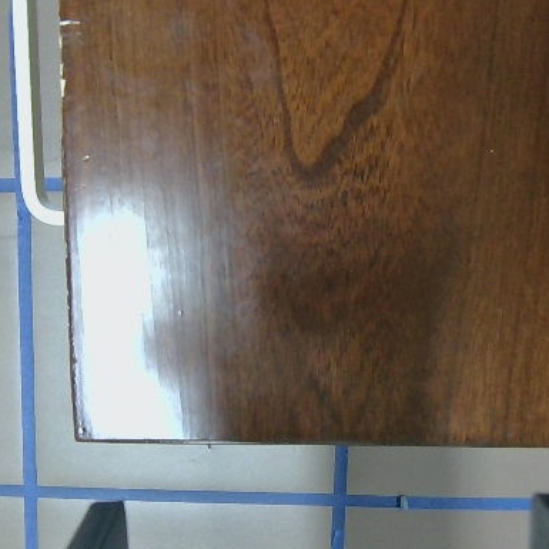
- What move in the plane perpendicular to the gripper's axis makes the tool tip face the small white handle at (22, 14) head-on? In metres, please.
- 0.133 m to the left and 0.163 m up, roughly.
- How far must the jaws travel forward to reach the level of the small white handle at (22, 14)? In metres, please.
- 0.175 m along the approach axis.
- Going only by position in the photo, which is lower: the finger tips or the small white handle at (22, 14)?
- In the photo, the finger tips appear lower than the small white handle at (22, 14).
